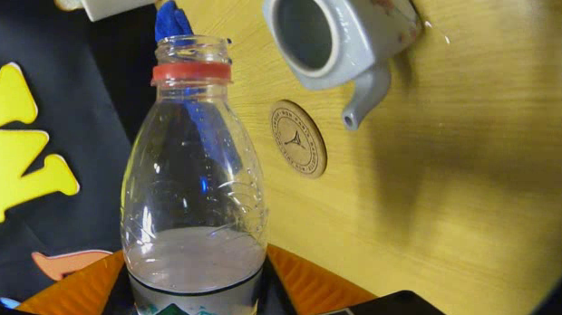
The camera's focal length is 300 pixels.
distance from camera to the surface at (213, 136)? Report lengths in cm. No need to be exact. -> 10 centimeters
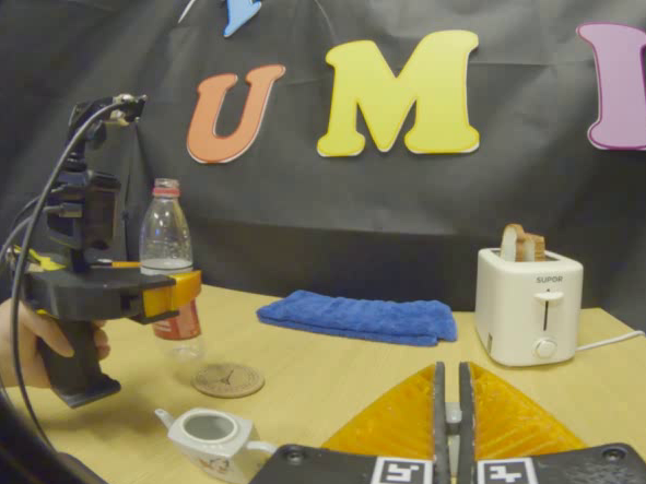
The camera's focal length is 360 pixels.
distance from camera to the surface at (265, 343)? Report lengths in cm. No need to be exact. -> 58 centimeters
